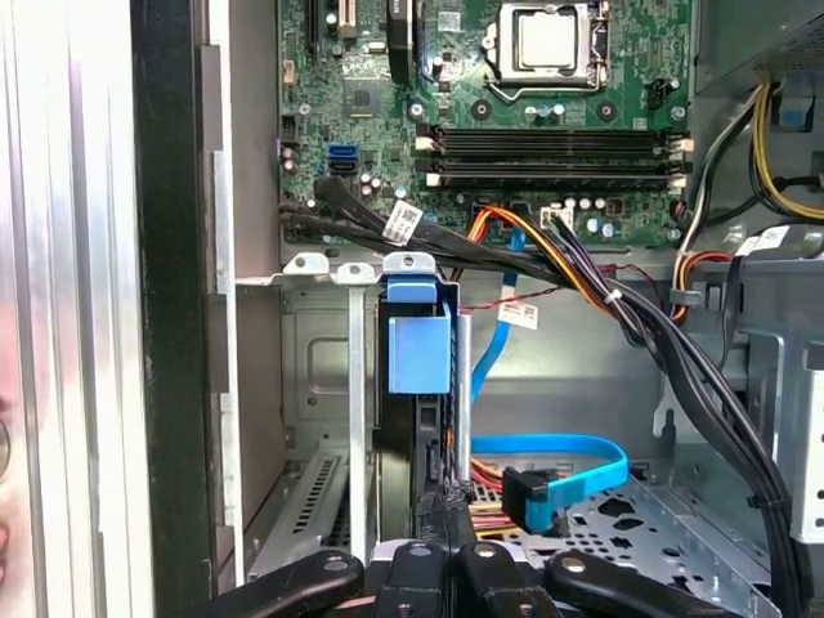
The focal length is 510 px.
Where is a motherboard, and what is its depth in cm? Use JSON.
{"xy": [444, 106], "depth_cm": 30.1}
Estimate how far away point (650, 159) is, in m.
0.303
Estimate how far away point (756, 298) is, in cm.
24.4
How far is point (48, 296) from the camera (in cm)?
33.0
